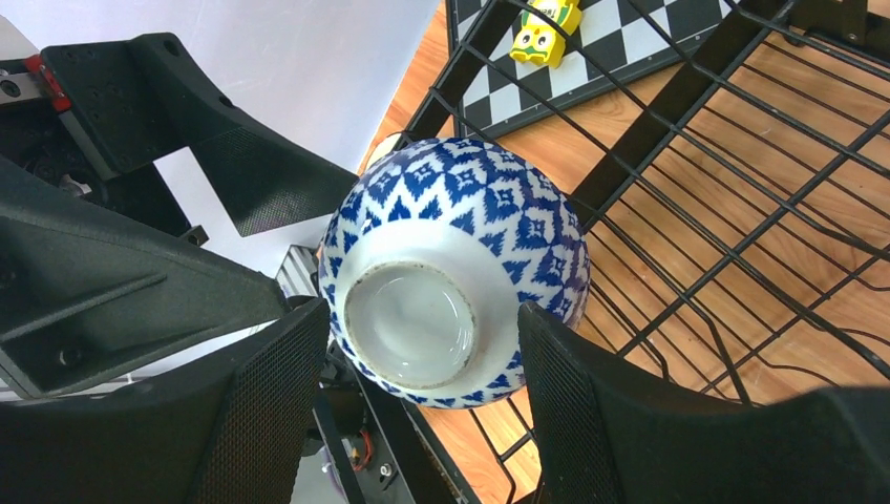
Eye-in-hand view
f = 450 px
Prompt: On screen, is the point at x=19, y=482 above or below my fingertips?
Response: below

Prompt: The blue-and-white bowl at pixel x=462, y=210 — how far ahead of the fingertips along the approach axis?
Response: 2.5 centimeters

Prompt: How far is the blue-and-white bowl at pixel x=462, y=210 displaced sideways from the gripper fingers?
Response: 1.3 centimeters right

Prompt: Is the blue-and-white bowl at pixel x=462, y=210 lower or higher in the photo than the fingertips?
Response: higher

